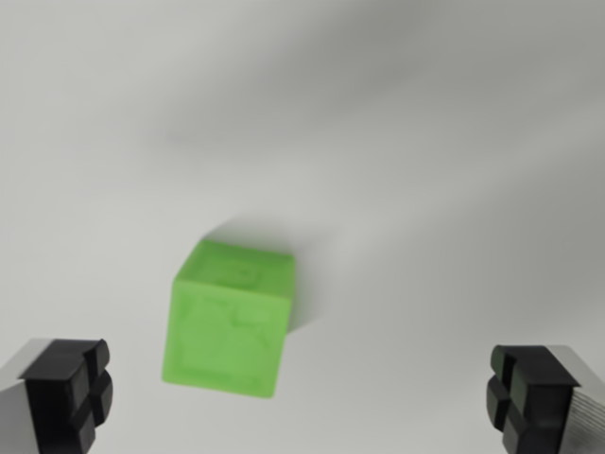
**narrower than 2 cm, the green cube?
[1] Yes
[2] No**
2

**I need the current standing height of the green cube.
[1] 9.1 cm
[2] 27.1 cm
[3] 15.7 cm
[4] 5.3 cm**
4

